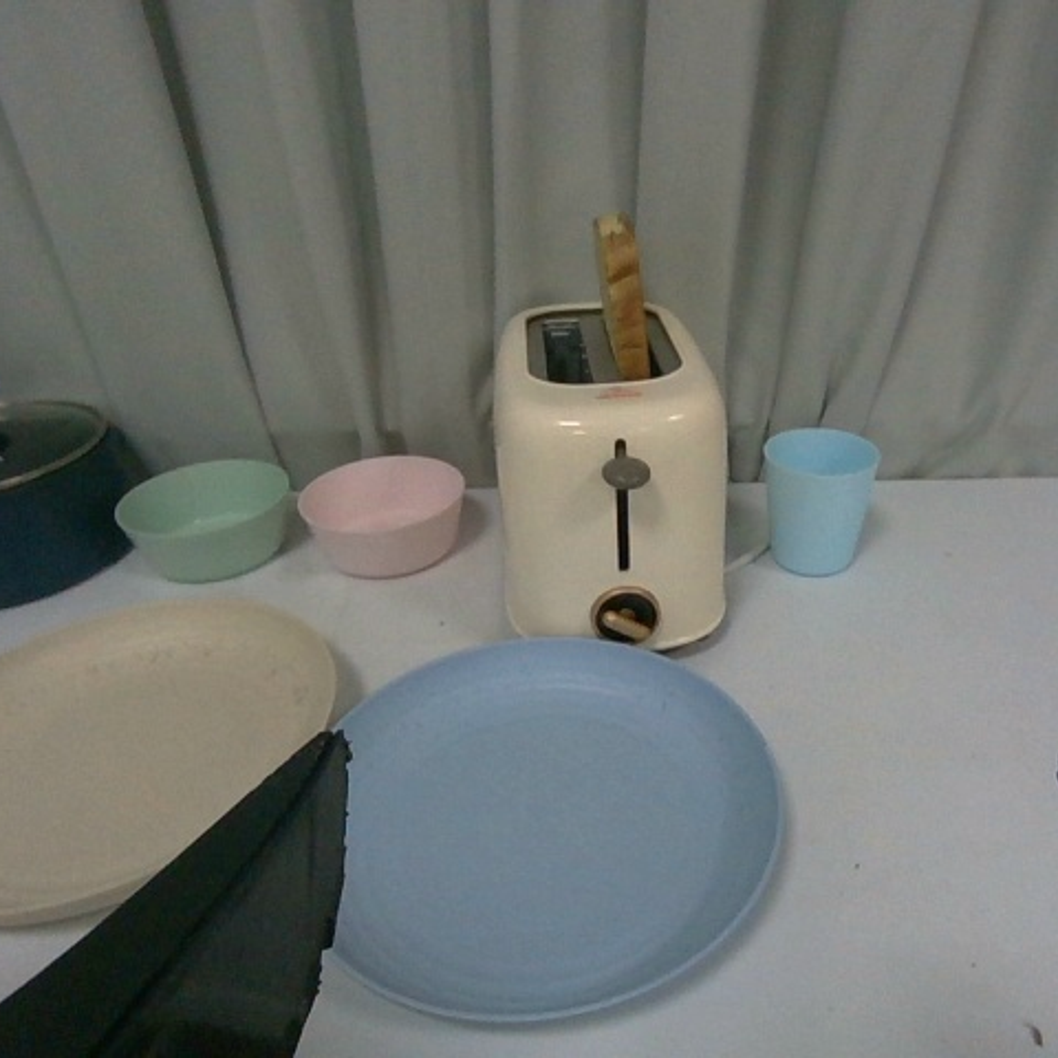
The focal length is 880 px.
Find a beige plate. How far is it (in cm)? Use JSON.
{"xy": [58, 772], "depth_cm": 45.3}
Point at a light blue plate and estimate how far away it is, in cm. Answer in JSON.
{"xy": [563, 832], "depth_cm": 41.0}
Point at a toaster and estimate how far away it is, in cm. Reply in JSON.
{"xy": [611, 463], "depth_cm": 44.5}
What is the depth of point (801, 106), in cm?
56.9
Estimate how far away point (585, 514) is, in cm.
47.2
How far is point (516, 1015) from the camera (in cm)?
32.5
